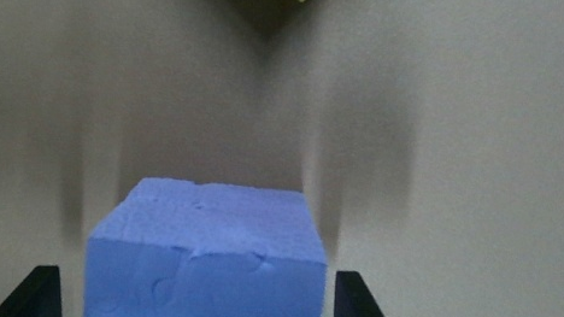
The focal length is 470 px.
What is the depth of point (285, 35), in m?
0.162
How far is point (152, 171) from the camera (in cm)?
16.9
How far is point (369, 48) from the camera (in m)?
0.161
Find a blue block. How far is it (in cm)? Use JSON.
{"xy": [206, 275], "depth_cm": 11.1}
